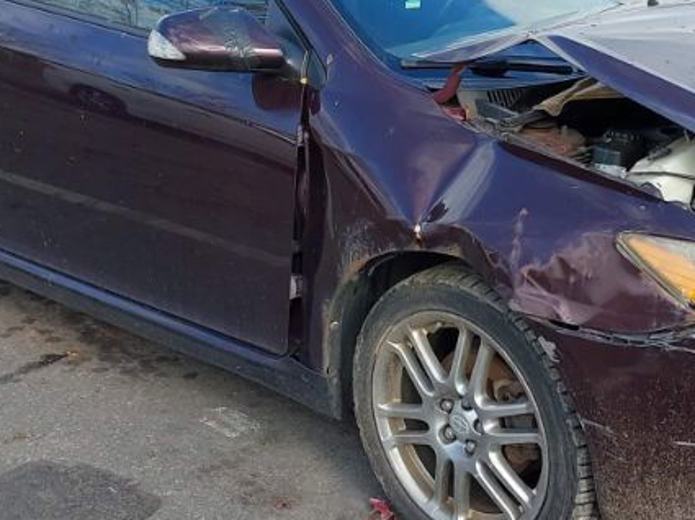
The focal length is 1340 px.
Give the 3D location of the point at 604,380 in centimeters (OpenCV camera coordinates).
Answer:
(55, 26, 287)

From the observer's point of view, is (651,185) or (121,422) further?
(121,422)

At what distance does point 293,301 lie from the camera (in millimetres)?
3549

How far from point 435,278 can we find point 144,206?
1.06 m

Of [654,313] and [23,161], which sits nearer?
[654,313]

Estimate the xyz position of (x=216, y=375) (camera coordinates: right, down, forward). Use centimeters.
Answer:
(-42, 37, 441)

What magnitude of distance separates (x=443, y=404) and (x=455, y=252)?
16.7 inches

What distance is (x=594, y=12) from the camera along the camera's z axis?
12.5 feet

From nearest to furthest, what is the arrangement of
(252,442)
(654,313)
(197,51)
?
(654,313), (197,51), (252,442)

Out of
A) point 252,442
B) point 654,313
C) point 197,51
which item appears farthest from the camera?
point 252,442

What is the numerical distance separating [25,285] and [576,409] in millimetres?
2140

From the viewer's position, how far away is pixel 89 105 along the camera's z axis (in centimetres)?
391

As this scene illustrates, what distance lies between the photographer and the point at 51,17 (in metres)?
4.07

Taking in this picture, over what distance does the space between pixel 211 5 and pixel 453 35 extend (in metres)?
0.67

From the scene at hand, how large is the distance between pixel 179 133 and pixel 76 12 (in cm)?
62

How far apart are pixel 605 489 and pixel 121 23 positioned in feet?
6.34

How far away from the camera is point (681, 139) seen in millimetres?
3096

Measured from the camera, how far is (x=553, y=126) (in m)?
3.20

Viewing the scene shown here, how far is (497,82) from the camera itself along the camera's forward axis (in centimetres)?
330

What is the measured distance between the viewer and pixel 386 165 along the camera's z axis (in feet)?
10.6

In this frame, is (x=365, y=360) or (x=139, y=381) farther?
(x=139, y=381)

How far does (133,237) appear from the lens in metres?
3.93

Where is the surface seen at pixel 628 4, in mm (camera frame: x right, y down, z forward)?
(834, -758, 3900)
